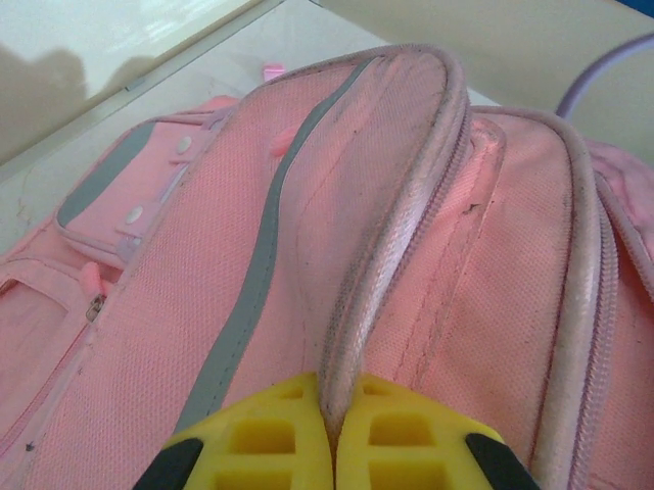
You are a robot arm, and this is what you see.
Please report the distance between the lens and point (497,94). Tell me briefly. Answer: Roughly 576 mm from the viewpoint.
Please report the distance between the lens and point (300,27). Tell me briefly. Answer: Roughly 540 mm from the viewpoint.
Please report the distance between the lens and point (199,81). Tell me briefly. Answer: Roughly 466 mm from the viewpoint.
Please report the distance between the lens and point (610,118). Tell me briefly. Answer: Roughly 520 mm from the viewpoint.
Please report the distance between the lens and point (169,88). Tell me briefly. Answer: Roughly 455 mm from the viewpoint.
